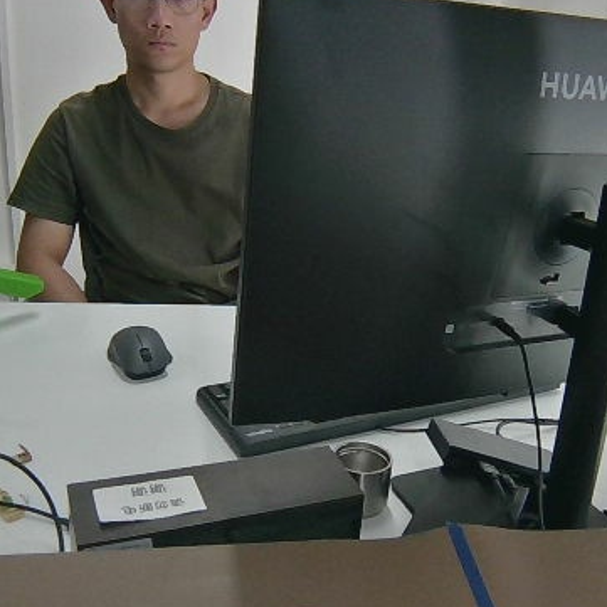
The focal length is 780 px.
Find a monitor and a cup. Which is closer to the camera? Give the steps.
Monitor: at (432, 137), depth ≈ 54.7 cm
Cup: at (369, 461), depth ≈ 74.8 cm
Comparison: 54.7 < 74.8
Closer to the camera: monitor
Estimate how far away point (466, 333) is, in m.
0.642
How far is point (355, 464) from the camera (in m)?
0.746
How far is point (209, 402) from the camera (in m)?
0.868
